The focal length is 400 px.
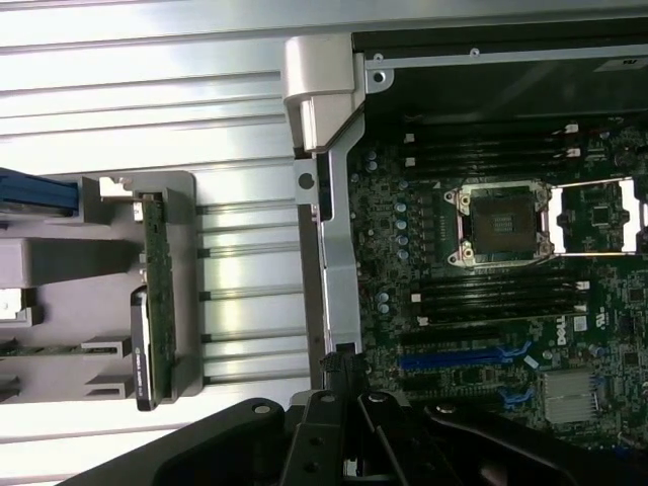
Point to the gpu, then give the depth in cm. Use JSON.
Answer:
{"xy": [152, 294], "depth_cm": 29.2}

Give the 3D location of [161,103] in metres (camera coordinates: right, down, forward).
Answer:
(-0.149, -0.133, 0.366)

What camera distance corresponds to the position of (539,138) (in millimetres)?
351

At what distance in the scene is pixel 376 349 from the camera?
0.356 meters

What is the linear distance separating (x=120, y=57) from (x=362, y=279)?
0.991 ft

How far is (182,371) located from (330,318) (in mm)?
201

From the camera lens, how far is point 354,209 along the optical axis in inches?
13.88

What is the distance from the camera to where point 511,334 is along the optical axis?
35.6 centimetres

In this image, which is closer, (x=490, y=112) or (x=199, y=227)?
(x=490, y=112)

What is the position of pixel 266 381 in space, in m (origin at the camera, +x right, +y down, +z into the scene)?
(-0.053, 0.125, 0.373)

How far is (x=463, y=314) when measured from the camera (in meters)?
0.353

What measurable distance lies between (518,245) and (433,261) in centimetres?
7.8

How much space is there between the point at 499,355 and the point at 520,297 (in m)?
0.056

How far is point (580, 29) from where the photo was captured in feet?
0.672

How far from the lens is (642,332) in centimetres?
36.1

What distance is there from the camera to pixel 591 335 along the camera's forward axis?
360 mm

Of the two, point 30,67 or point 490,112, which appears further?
point 30,67
